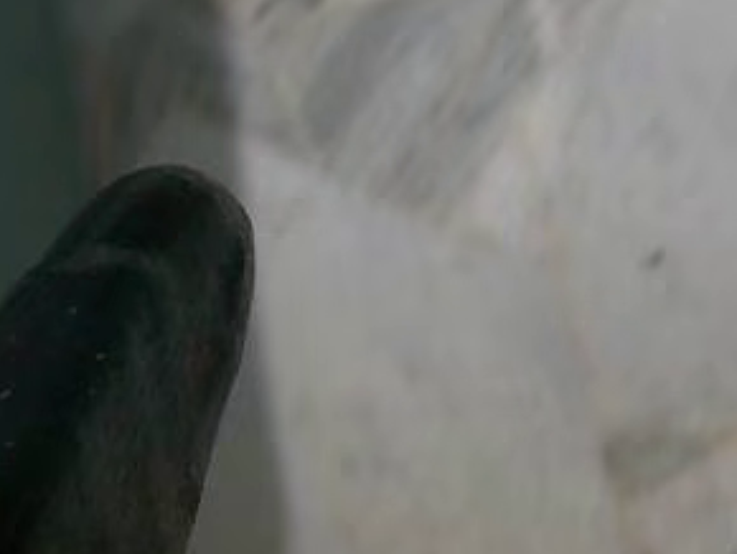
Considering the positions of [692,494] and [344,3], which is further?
[344,3]

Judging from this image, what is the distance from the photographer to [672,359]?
0.686 meters

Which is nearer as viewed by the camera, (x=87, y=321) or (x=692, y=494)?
(x=87, y=321)

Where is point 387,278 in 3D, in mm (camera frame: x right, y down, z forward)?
(15, 1, 760)

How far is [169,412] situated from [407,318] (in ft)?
2.198

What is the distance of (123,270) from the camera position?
0.271 ft

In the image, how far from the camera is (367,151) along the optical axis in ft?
2.528

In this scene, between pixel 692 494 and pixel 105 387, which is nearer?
pixel 105 387

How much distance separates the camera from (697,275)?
682 mm

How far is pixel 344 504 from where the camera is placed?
764 mm

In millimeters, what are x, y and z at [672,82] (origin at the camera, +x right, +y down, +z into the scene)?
(211, -134, 693)

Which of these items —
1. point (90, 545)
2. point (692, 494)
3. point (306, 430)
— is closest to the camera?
point (90, 545)

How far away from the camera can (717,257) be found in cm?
67.7

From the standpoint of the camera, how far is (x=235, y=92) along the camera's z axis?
2.672ft

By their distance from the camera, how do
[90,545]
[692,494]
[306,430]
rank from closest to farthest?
[90,545]
[692,494]
[306,430]

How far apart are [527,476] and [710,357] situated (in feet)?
0.490

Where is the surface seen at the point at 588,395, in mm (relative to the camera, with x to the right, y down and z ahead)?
(151, 81, 705)

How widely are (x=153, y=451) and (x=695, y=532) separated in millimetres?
658

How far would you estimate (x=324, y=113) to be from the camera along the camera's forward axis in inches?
30.93

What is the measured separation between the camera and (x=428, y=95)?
0.756m

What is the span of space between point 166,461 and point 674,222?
2.117ft

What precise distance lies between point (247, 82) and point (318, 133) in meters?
0.075
